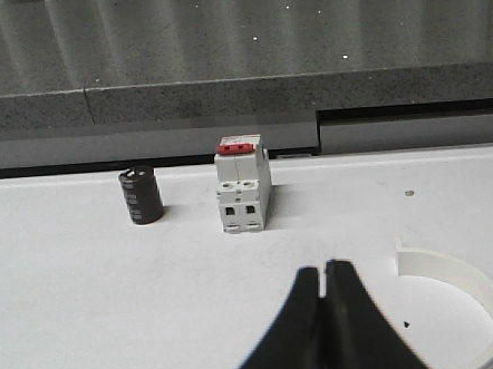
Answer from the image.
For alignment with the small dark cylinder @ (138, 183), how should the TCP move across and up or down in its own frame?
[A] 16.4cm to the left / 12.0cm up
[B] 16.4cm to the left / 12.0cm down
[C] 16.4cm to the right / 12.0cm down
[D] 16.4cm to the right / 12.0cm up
B
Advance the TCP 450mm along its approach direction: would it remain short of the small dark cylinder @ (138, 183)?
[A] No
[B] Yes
A
